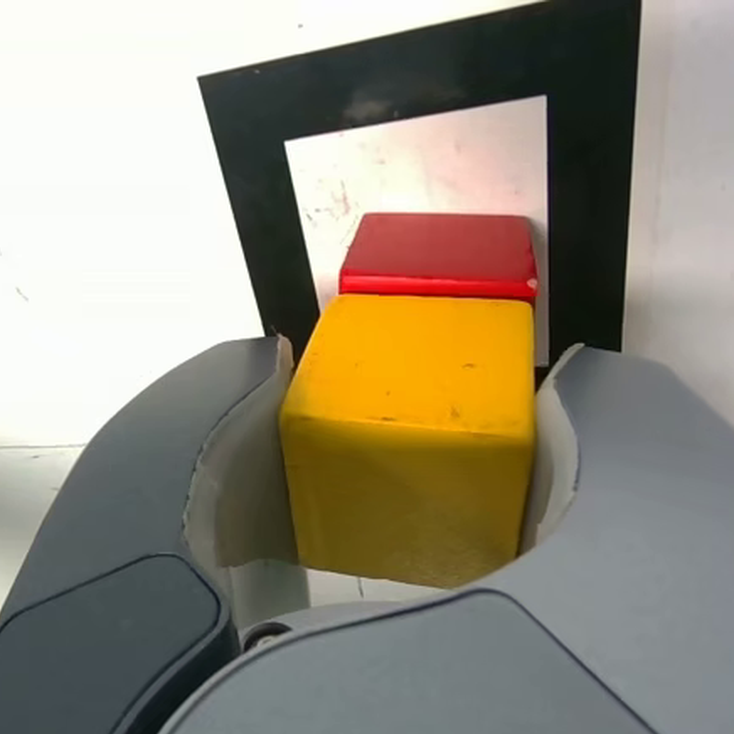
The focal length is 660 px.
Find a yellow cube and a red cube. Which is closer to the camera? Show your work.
Yellow cube: at (411, 435), depth ≈ 10.3 cm
Red cube: at (440, 255), depth ≈ 14.2 cm
Comparison: 10.3 < 14.2
Closer to the camera: yellow cube
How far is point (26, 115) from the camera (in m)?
0.174
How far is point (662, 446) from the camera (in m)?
0.079
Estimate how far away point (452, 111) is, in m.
0.151
